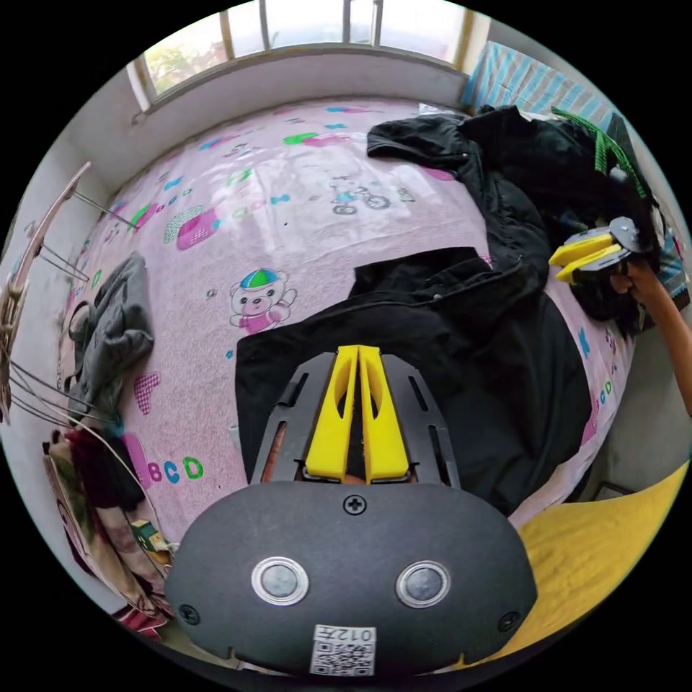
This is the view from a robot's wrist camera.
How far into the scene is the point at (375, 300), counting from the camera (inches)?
around 10 in
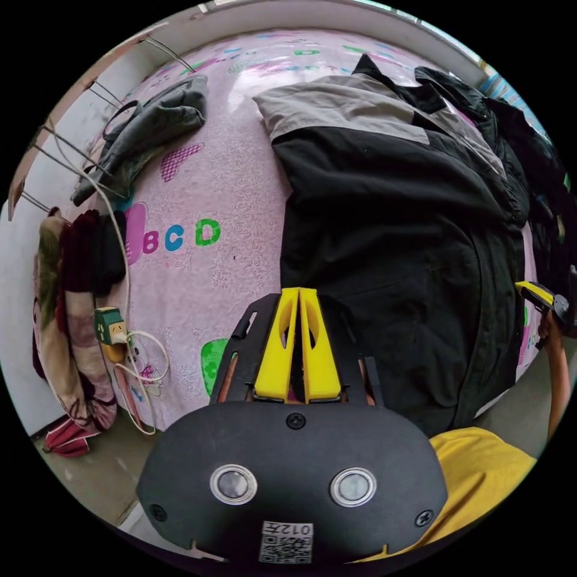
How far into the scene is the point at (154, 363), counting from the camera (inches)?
around 9 in
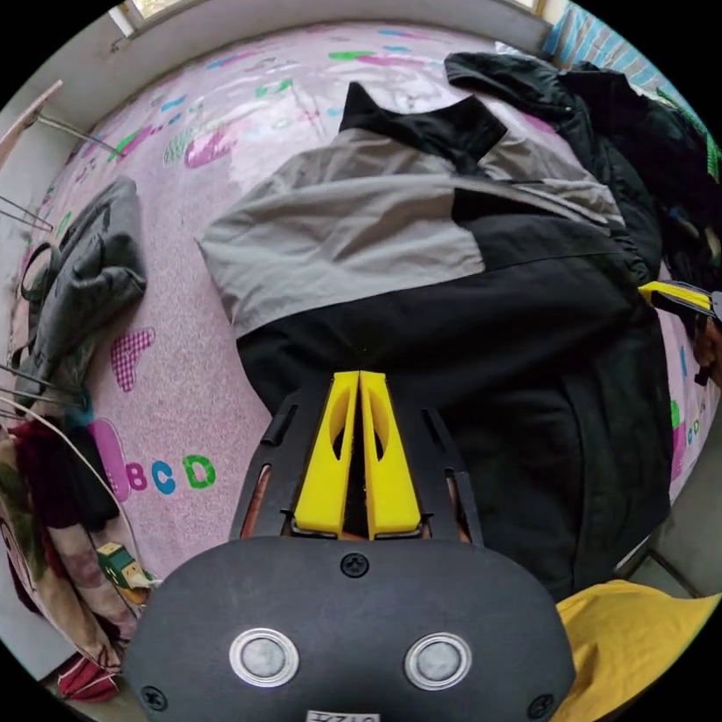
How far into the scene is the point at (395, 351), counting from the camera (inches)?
around 7 in
